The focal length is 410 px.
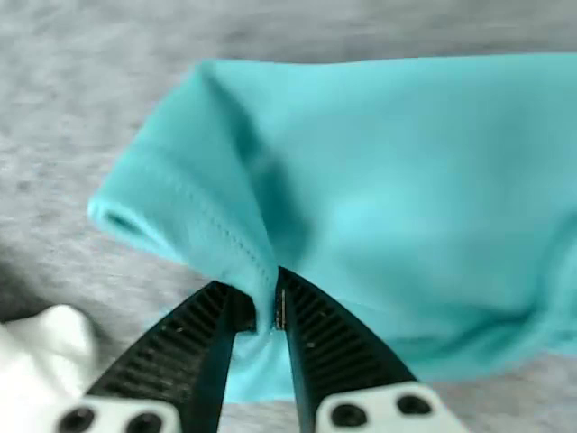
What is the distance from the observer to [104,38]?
12.5cm

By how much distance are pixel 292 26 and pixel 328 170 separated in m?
0.046

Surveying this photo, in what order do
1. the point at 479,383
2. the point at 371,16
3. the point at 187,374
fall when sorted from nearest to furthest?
the point at 187,374
the point at 371,16
the point at 479,383

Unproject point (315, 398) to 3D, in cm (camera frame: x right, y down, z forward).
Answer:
(0.7, 3.6, 7.9)

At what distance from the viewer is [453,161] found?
13.5 cm

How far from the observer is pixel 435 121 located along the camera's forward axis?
130mm

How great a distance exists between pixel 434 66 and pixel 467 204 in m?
0.047

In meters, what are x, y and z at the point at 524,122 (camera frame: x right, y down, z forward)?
(0.077, -0.028, 0.129)

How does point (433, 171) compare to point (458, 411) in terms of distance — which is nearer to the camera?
point (433, 171)

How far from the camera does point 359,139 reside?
0.437 ft

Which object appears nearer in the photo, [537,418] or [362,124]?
[362,124]

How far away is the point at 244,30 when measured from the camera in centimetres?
12.3

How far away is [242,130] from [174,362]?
0.074 meters

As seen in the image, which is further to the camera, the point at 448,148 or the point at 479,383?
the point at 479,383

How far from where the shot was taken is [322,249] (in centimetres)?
14.9

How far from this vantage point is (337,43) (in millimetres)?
125

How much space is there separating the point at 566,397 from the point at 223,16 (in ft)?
0.825

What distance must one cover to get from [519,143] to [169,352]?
0.396 feet

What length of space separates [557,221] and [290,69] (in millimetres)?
102

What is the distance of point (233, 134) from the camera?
0.131 meters

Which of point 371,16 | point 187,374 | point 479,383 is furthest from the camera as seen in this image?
point 479,383

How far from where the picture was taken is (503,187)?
13.7cm

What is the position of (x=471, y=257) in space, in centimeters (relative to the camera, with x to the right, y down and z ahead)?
(6.8, 1.6, 14.5)
